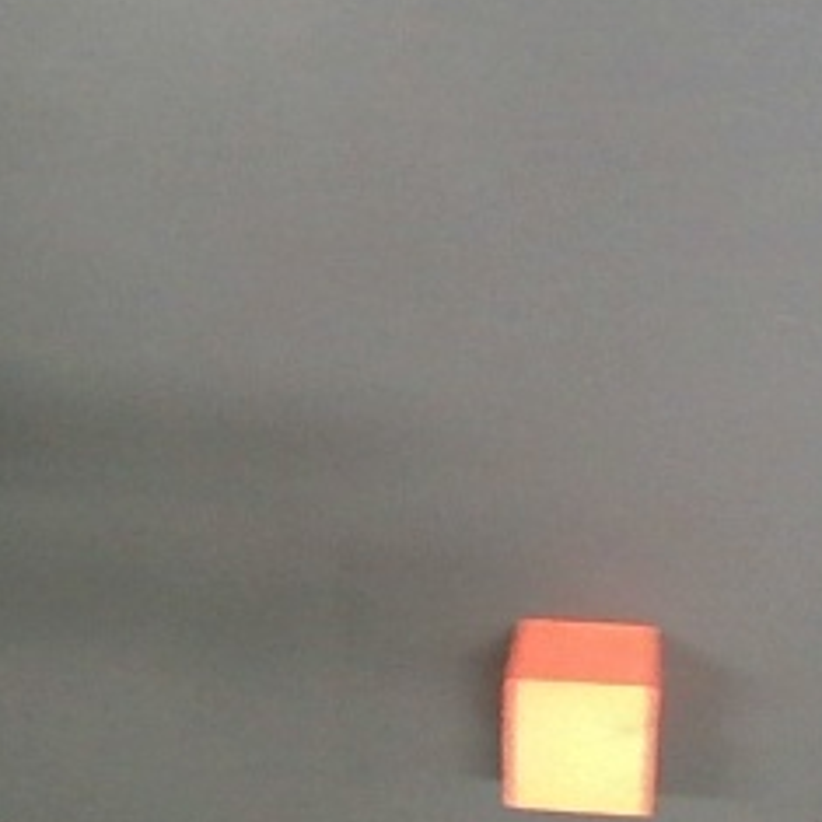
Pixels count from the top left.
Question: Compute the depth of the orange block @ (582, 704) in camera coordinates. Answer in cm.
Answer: 56.9 cm

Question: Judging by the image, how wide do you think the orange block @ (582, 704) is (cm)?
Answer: 6.6 cm

